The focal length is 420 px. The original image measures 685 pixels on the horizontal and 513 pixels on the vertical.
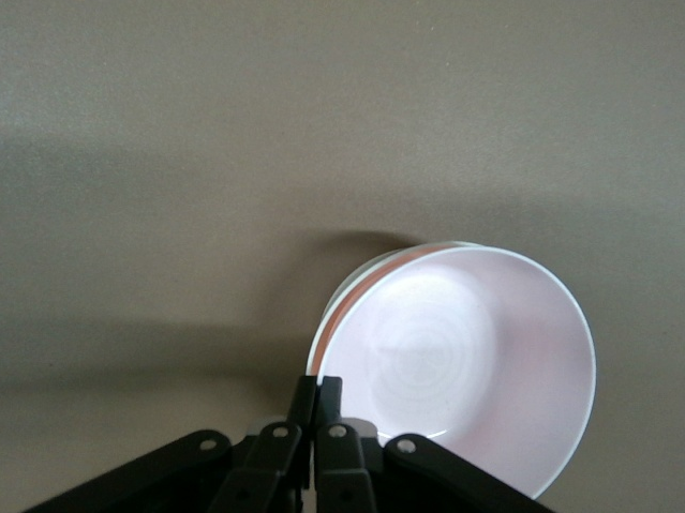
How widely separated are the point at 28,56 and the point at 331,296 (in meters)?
0.159

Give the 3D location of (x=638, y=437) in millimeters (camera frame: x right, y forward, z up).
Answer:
(183, 253, -112)

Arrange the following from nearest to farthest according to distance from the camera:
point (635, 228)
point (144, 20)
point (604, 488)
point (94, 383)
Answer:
1. point (144, 20)
2. point (94, 383)
3. point (635, 228)
4. point (604, 488)

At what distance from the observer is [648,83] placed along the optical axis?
21.5 cm

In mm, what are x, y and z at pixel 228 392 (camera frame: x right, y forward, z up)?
(-55, 202, -66)

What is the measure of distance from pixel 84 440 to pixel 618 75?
319 millimetres

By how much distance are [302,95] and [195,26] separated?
5.1 cm

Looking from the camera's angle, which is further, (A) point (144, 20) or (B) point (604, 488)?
(B) point (604, 488)

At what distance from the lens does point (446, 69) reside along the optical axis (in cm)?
19.4

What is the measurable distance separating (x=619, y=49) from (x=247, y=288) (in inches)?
8.71

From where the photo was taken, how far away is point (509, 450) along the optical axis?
18.6 cm

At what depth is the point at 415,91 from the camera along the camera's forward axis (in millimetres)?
194

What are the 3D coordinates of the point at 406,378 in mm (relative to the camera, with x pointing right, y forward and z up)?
(31, 200, -59)

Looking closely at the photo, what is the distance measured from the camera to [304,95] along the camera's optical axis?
185 mm

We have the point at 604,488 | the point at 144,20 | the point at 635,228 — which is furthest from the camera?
the point at 604,488

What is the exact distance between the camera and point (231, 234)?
0.190 meters

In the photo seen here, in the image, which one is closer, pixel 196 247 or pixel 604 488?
pixel 196 247

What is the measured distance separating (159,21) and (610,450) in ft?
1.088

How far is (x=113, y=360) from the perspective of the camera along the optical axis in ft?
0.623

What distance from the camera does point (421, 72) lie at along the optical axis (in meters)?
0.192

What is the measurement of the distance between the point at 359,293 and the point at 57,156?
138mm

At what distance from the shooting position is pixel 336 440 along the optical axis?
0.114 m
